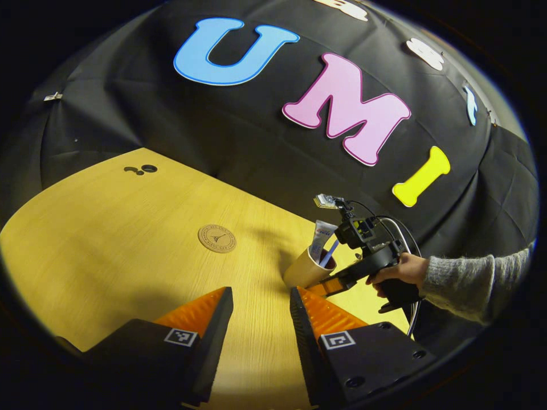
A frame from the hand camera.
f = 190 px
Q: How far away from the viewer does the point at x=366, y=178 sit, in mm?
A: Around 591 millimeters
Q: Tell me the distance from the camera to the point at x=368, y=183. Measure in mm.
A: Around 602 millimeters
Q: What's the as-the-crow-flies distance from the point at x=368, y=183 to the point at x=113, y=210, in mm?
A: Around 778 millimeters
